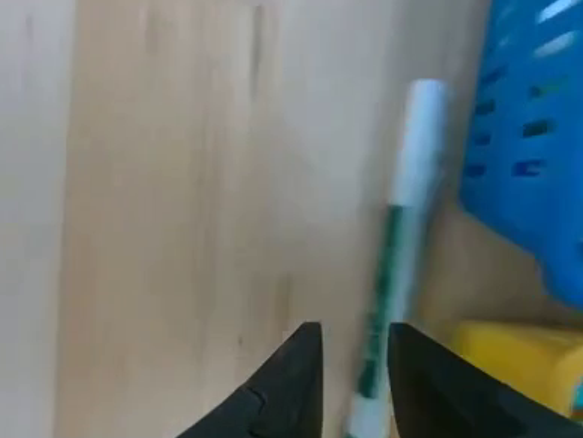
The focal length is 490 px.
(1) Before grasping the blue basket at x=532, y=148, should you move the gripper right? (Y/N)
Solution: Y
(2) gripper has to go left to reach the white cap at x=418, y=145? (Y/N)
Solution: N
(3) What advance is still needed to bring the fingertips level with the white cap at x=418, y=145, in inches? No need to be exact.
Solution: 1
